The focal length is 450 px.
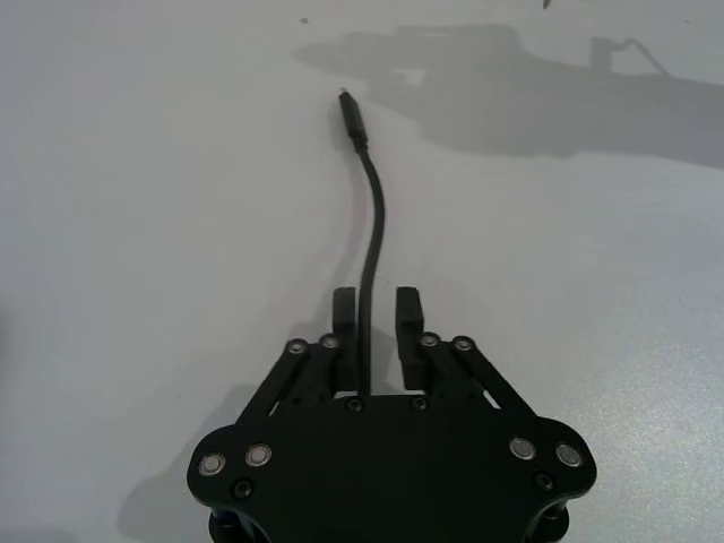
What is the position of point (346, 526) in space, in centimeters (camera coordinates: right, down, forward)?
(-0.3, 5.0, 8.4)

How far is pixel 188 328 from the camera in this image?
0.159 metres

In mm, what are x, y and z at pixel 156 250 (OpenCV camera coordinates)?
(-82, -6, 176)

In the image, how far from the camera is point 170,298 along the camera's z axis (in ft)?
0.542

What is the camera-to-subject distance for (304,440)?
10.2 cm

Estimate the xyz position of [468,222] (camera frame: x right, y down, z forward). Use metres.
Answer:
(0.046, -0.019, 0.196)

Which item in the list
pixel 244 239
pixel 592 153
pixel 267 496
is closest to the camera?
pixel 267 496

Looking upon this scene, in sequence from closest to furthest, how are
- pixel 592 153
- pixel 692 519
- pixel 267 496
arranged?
pixel 267 496
pixel 692 519
pixel 592 153

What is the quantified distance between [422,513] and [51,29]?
0.313 m

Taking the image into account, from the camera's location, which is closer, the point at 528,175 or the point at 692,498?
the point at 692,498

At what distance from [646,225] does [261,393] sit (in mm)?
180

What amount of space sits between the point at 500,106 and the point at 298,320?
15.9 centimetres

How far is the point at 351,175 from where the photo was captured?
20.9 centimetres

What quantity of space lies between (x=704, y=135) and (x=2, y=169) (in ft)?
1.103

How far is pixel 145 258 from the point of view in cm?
17.4

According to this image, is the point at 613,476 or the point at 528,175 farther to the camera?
the point at 528,175

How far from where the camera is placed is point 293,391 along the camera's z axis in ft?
0.428

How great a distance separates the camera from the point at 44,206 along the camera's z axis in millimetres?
183

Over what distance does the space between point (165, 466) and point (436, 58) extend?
240mm

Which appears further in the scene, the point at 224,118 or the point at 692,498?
the point at 224,118

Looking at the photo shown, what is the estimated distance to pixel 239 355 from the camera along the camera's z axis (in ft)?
0.509

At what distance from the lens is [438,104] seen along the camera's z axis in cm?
23.6

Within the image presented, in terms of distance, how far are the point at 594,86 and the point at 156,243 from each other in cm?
24.0
